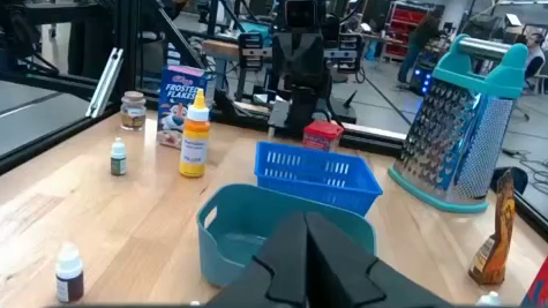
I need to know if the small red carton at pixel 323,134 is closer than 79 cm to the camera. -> Yes
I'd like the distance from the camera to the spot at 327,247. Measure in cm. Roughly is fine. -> Roughly 8 cm
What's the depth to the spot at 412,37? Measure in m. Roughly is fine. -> Roughly 4.02 m
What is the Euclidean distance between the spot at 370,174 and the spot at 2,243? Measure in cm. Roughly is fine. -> Roughly 41 cm
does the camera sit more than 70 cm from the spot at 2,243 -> No
